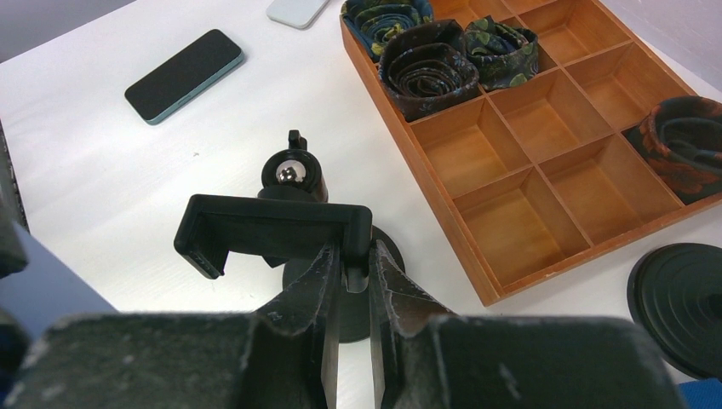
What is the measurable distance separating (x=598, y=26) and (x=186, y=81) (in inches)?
18.79

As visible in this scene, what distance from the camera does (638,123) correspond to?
32.4cm

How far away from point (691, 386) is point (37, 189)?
0.643 m

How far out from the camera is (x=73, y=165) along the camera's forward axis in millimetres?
424

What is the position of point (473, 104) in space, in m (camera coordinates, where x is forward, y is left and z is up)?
(0.358, -0.112, 0.099)

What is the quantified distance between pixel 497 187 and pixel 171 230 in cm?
32.6

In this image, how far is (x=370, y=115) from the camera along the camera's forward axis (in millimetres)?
417

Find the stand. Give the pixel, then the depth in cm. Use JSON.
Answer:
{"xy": [293, 175], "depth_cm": 16.3}

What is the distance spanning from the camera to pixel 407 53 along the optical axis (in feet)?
1.215

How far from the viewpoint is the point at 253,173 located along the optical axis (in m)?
0.398

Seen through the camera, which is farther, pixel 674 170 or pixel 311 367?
pixel 674 170

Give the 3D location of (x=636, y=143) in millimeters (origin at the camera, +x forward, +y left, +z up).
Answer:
(318, -242, 54)

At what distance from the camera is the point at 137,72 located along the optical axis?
473 mm

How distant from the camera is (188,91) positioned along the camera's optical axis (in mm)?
443

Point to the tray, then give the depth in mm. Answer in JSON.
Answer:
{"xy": [593, 252], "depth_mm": 286}

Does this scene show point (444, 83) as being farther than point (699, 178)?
Yes

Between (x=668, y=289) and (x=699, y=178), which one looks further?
(x=668, y=289)

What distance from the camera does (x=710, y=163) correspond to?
28.9cm

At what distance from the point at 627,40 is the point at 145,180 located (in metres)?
0.531
